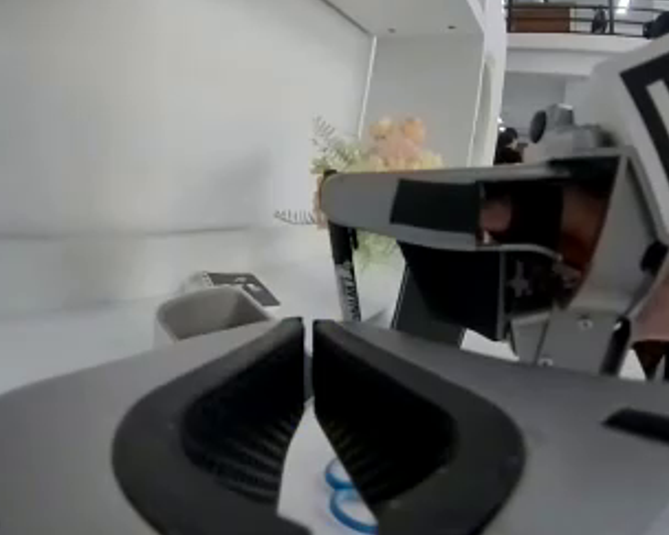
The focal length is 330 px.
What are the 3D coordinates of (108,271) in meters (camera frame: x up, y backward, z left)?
(-0.019, -0.354, 0.263)

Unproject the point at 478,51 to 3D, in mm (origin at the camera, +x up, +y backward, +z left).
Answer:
(382, -507, -283)

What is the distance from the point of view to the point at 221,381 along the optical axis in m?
0.076

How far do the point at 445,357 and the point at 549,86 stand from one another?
4.748 metres

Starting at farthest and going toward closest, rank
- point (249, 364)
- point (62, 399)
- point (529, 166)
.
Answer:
point (529, 166) → point (249, 364) → point (62, 399)

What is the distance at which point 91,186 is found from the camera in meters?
0.312

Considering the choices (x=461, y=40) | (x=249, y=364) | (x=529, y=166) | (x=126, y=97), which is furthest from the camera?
(x=461, y=40)

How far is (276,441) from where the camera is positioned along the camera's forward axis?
10.7cm

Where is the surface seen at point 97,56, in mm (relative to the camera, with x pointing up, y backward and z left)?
(209, -254, 257)

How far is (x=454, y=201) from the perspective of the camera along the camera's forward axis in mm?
126

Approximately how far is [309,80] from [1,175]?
480 millimetres

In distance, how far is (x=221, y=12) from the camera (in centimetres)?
33.8

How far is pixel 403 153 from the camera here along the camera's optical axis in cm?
34.4

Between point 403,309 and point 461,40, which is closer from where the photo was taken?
point 403,309

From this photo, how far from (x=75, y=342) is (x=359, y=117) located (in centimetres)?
64.1

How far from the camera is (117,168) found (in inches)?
12.92

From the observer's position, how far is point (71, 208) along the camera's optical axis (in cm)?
30.4

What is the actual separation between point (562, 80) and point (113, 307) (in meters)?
4.740

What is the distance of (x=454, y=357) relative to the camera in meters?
0.090

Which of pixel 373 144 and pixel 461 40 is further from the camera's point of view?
pixel 461 40

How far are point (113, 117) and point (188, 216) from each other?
169mm

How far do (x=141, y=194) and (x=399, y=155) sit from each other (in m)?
0.313

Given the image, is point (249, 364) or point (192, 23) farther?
point (192, 23)
